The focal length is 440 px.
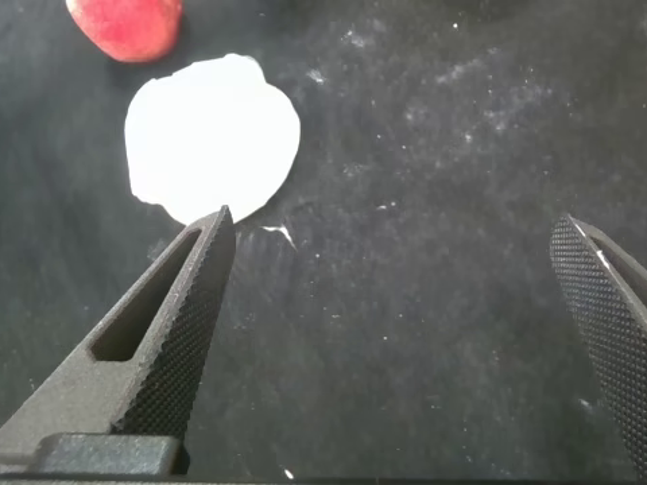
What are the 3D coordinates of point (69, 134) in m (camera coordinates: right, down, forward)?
(-0.194, -0.083, 0.351)

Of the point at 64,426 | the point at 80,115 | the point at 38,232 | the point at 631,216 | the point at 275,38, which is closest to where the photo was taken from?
the point at 64,426

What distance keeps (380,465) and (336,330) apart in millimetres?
66

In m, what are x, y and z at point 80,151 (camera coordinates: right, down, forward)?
(-0.180, -0.068, 0.340)

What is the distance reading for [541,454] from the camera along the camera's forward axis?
175mm

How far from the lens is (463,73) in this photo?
9.58 inches

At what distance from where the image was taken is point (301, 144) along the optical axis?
10.61 inches

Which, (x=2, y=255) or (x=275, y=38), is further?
(x=2, y=255)

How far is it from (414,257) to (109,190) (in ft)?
0.724

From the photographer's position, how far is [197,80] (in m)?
0.274

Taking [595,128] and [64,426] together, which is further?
[595,128]

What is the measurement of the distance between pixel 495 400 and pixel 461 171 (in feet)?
0.374

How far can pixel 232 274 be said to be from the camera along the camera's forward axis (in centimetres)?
25.9

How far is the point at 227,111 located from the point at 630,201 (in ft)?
0.701

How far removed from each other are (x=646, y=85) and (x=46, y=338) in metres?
0.377

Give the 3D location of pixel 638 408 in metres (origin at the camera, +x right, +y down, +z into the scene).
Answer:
(0.061, 0.032, 0.079)

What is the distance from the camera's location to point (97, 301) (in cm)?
29.0

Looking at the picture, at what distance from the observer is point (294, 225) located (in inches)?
9.97

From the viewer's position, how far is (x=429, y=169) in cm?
23.3

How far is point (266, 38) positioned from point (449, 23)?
12.6 cm

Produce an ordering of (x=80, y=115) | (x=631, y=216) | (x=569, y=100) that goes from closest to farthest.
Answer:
(x=631, y=216) < (x=569, y=100) < (x=80, y=115)

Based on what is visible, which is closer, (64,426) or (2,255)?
(64,426)

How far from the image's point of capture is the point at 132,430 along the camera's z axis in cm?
7.2
